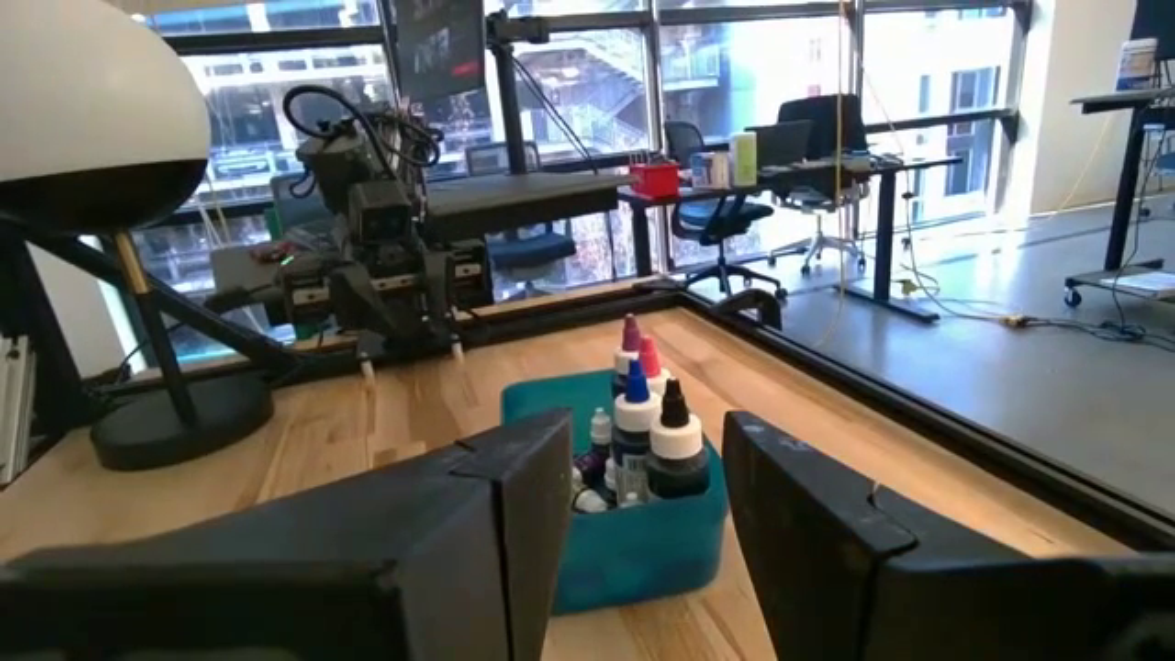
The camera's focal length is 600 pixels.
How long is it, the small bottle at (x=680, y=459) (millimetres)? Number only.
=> 61
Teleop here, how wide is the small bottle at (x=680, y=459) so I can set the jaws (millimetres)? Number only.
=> 26
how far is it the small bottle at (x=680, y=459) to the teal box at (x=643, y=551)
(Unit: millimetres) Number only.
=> 52
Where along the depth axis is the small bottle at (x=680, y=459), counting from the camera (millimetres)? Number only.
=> 311
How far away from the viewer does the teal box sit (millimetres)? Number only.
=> 312
